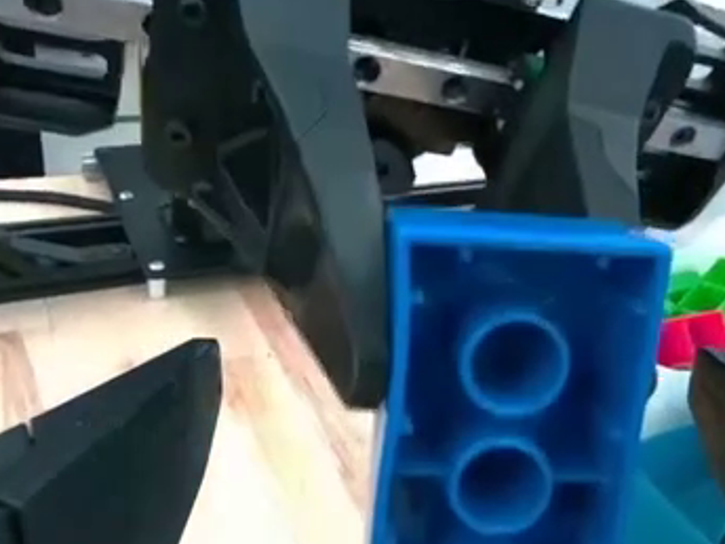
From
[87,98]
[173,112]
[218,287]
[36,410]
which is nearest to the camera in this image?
[173,112]

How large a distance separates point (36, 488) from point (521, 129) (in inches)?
4.22

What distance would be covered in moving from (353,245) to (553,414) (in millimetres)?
33

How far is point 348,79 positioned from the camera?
106 mm

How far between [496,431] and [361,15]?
0.094m

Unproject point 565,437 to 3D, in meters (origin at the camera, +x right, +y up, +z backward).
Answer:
(0.025, -0.021, -0.084)

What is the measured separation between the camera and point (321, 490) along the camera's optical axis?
38.7 cm

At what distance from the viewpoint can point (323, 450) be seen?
16.20 inches

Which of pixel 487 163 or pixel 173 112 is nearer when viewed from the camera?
pixel 173 112

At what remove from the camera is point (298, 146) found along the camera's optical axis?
96mm

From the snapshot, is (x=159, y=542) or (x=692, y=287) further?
(x=692, y=287)

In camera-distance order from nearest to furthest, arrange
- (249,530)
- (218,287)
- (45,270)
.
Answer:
(249,530), (45,270), (218,287)

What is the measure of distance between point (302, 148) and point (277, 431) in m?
0.345

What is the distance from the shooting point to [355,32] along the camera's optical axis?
5.61 inches

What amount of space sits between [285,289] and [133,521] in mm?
38

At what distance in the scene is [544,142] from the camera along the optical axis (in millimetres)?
125

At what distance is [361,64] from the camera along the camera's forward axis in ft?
0.466

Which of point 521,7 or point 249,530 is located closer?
point 521,7

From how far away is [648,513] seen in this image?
0.338 m

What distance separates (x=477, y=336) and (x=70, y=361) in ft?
1.370

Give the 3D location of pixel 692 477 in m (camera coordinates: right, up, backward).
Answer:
(0.200, -0.125, -0.408)

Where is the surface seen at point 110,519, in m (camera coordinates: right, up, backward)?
(-0.027, -0.027, -0.076)

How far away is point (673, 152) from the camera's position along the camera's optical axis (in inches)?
6.91
